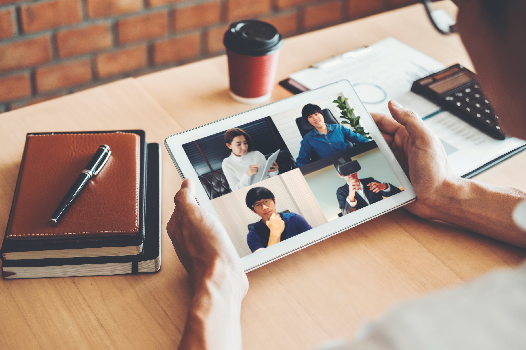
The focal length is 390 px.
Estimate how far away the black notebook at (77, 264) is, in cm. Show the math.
Opposite edges: (1, 263), (160, 263)
Real span ≈ 22.5 cm
Span in pixels = 160 - 1 = 159 px
Distance from the camera = focal length · real span / span in pixels = 390 · 22.5 / 159 = 55.2 cm
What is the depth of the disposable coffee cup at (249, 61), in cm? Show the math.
Opposite edges: (253, 19), (253, 103)
Real span ≈ 17.2 cm
Span in pixels = 103 - 19 = 84 px
Distance from the camera = focal length · real span / span in pixels = 390 · 17.2 / 84 = 79.9 cm
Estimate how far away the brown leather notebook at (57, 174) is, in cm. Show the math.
Opposite edges: (15, 189), (139, 189)
Real span ≈ 18.5 cm
Span in pixels = 139 - 15 = 124 px
Distance from the camera = focal length · real span / span in pixels = 390 · 18.5 / 124 = 58.2 cm
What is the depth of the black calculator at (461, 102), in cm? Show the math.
Opposite edges: (413, 83), (506, 136)
Real span ≈ 23.8 cm
Span in pixels = √((506 - 413)² + (136 - 83)²) = 107 px
Distance from the camera = focal length · real span / span in pixels = 390 · 23.8 / 107 = 86.7 cm
